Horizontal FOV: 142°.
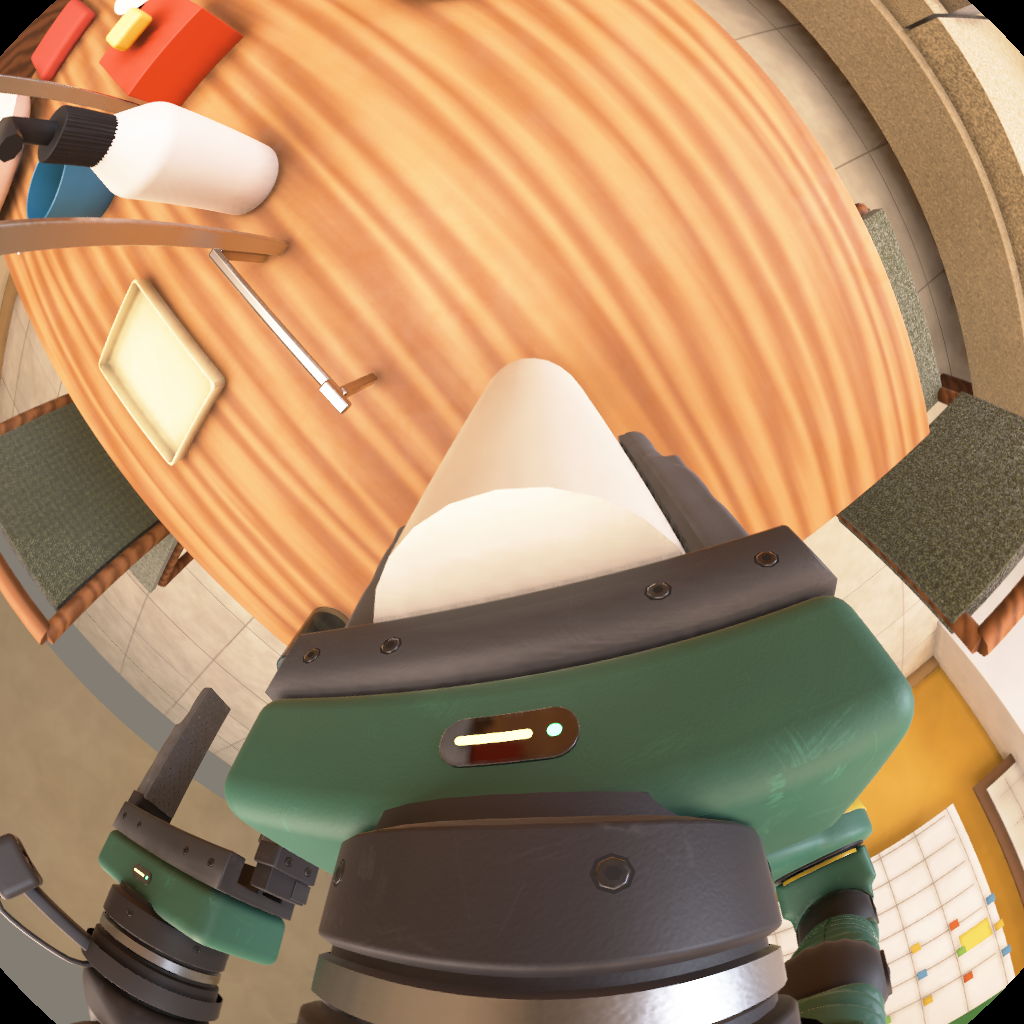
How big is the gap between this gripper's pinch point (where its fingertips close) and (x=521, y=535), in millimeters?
114

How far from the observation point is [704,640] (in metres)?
0.05

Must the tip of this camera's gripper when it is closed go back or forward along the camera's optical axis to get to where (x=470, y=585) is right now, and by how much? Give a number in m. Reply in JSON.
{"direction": "back", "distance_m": 0.106}

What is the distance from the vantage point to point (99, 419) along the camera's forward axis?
34.4 centimetres

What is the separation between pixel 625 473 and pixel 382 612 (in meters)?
0.06

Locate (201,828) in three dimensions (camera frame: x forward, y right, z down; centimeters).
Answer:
(251.0, -323.2, 329.5)

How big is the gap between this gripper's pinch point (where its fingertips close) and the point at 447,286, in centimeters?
20.9

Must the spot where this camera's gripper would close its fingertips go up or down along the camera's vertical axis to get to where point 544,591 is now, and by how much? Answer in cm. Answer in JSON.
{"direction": "down", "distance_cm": 2.8}

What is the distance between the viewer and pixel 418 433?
35.2 cm

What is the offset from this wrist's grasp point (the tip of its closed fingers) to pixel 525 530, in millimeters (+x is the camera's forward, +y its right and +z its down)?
(-112, -10, 17)

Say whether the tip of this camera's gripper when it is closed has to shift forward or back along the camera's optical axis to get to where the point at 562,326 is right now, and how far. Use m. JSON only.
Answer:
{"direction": "forward", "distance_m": 0.122}

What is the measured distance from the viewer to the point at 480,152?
239 mm

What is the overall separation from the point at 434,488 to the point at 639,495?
0.04 m

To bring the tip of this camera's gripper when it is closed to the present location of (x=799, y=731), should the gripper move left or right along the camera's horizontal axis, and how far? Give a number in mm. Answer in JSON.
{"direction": "right", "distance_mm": 20}

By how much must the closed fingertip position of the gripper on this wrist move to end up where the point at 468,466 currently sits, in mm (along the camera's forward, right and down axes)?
(-98, -22, 4)

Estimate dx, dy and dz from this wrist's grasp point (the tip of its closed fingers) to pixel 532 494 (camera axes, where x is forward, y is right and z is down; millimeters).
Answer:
(-115, -9, 11)

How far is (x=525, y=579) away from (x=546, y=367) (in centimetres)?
17.7

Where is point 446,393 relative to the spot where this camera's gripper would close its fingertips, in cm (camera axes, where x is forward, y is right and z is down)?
(15.1, -6.8, -8.6)

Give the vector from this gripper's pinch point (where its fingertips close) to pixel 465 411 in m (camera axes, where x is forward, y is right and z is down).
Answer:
(0.157, -0.052, -0.072)

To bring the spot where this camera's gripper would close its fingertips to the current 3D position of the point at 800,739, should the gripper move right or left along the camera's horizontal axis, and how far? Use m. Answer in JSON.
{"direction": "right", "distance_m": 0.020}
